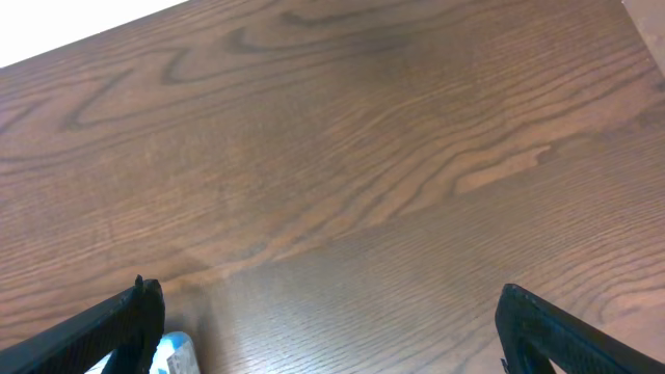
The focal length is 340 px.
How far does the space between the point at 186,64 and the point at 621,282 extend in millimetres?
562

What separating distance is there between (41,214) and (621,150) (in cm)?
68.7

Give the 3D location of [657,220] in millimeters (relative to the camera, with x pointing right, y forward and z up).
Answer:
(362, 369, -39)

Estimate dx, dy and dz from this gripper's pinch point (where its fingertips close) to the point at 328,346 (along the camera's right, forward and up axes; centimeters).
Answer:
(0.0, 27.2, -14.1)

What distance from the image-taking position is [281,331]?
1.218 ft

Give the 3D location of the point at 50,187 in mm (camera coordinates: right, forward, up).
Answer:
(-341, 407, -2)

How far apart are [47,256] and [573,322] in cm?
50.8

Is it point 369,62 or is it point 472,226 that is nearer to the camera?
point 472,226

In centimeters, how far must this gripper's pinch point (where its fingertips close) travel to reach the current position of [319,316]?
29.8

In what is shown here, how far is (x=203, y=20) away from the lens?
16.87 inches

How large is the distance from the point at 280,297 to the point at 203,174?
170 mm

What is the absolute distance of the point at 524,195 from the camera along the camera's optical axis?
1.243ft

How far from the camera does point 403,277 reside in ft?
1.223

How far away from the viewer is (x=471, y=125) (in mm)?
393

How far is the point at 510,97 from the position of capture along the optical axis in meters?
0.395

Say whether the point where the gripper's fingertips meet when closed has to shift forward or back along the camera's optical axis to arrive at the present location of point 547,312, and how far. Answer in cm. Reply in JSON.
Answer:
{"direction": "back", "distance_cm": 1.9}

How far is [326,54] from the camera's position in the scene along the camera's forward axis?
1.356ft

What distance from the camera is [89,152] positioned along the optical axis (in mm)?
411

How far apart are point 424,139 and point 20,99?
20.01 inches

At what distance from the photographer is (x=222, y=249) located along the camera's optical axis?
38.7 centimetres

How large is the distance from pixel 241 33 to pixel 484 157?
332 millimetres

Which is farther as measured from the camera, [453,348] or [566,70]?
[566,70]

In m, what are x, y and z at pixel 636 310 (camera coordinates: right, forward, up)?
(0.328, 0.358, -0.133)

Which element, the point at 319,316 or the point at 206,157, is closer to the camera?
the point at 319,316

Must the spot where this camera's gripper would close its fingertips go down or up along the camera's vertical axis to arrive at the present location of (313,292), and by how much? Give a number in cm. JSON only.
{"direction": "down", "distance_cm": 8.4}
